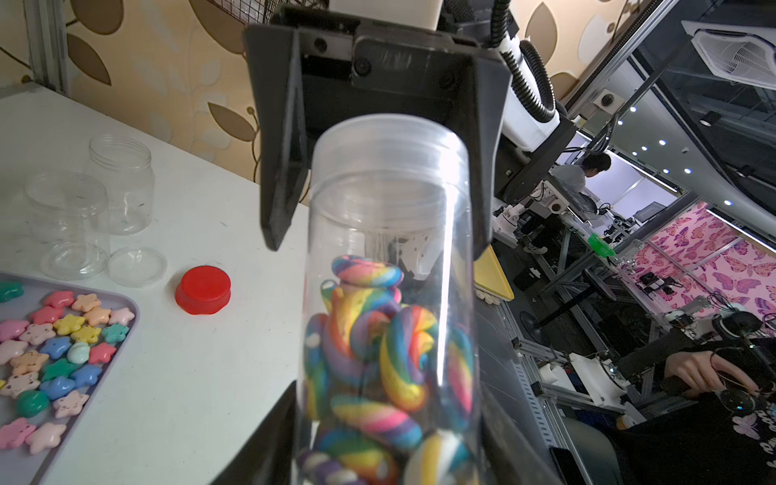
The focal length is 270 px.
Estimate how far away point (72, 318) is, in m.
0.314
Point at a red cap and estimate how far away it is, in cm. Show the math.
Pixel: (203, 294)
Edge pixels: (203, 266), (203, 313)
Size in the image = 313 - 266 = 47 px
True size ≈ 6.9 cm
Depth = focal length · true size / size in the image = 270 · 6.9 / 47 = 39.6 cm
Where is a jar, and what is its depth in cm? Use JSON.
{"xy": [119, 165], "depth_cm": 35.7}
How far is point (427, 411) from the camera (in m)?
0.071
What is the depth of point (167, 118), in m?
0.635
